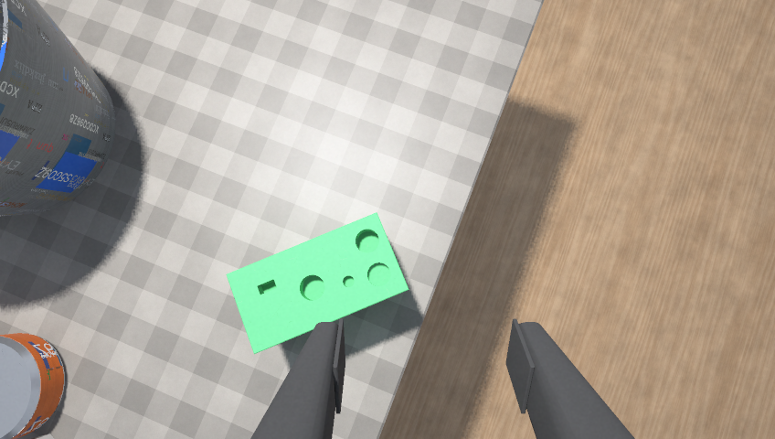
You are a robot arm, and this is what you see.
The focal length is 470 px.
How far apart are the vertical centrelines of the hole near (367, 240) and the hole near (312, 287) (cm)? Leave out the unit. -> 5.0
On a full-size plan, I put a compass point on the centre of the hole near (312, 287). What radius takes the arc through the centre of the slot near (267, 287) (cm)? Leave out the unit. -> 3.2
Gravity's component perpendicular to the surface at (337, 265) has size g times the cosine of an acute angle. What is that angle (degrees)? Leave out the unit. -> 0
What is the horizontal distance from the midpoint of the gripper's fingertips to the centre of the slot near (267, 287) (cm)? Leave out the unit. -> 10.2
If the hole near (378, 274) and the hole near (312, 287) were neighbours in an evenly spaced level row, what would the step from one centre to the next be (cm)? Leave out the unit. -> 4.7
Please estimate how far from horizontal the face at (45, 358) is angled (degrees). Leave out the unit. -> 90
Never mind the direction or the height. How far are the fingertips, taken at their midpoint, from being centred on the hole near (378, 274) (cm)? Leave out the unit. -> 3.3
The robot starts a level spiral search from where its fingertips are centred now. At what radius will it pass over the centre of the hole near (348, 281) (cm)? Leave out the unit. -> 4.8
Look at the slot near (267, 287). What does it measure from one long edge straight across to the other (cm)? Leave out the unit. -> 0.7
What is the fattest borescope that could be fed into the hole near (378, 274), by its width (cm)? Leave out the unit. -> 1.6
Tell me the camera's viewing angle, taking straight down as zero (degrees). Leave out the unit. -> 9
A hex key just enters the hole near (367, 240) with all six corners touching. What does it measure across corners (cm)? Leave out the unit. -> 1.7
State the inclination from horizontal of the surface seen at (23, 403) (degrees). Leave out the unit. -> 2
